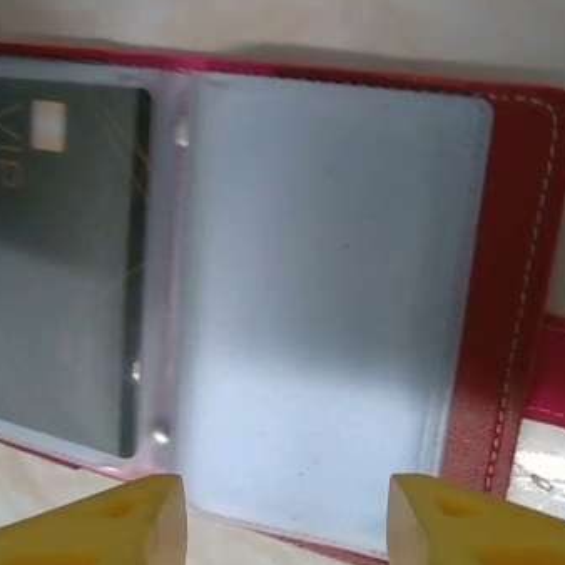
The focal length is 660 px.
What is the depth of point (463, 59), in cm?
12.3
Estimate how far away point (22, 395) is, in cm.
17.3
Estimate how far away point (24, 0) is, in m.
0.158
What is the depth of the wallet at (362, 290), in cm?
14.2
